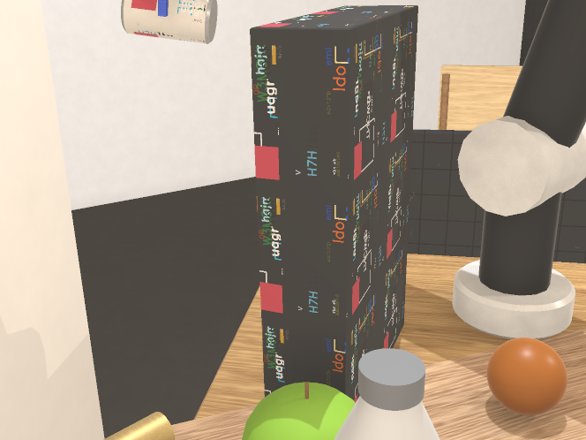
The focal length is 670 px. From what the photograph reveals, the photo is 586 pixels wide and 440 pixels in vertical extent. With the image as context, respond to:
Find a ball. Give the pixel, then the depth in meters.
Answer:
[527, 376], 0.483 meters

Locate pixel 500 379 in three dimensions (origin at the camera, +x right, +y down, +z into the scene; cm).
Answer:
(15.1, 11.6, 49.5)

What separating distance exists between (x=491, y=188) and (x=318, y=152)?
0.239 m

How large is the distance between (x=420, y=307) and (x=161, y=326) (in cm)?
187.4

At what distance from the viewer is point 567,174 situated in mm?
573

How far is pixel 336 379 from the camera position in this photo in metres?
0.457

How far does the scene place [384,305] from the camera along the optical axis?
1.785 ft

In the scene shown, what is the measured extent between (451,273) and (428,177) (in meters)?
0.177

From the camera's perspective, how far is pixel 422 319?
2.131ft

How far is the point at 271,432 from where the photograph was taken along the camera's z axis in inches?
15.45

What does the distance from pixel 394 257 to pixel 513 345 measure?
0.116 m

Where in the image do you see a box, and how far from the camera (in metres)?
(333, 187), 0.408 metres

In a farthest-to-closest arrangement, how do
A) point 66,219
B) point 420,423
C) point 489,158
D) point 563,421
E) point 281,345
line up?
point 66,219
point 489,158
point 563,421
point 281,345
point 420,423

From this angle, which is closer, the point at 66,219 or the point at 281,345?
the point at 281,345

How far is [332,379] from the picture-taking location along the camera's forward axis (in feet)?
1.502

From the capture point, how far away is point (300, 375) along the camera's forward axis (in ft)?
1.531

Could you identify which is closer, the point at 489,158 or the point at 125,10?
the point at 489,158

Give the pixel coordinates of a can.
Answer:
(180, 18)

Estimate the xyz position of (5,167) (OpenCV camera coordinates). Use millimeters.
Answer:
(-313, -57, 721)

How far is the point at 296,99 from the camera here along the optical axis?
15.63 inches
